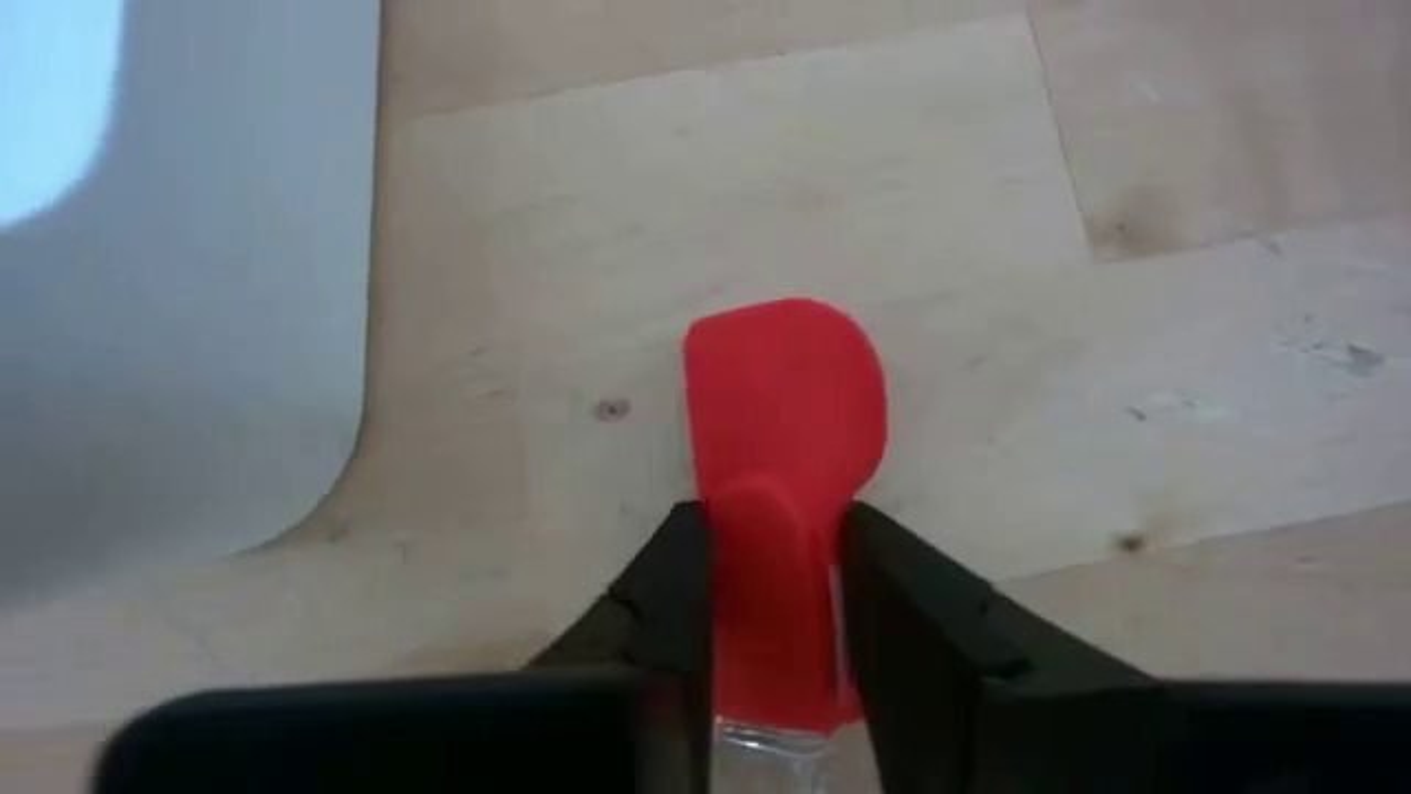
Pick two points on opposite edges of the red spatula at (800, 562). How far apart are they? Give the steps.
Physical span ~ 5.8 cm
Opposite edges: (778, 301), (815, 731)
Span in the image = sqrt((815 - 778)**2 + (731 - 301)**2) = 432 px
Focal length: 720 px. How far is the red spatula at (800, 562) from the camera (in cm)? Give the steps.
Depth = focal length * physical span / span in the image = 720 * 5.8 / 432 = 9.7 cm
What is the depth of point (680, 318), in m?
0.11
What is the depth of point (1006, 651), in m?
0.06
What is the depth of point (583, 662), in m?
0.06
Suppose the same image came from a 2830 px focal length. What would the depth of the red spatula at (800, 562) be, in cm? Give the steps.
Depth = focal length * physical span / span in the image = 2830 * 5.8 / 432 = 38.0 cm
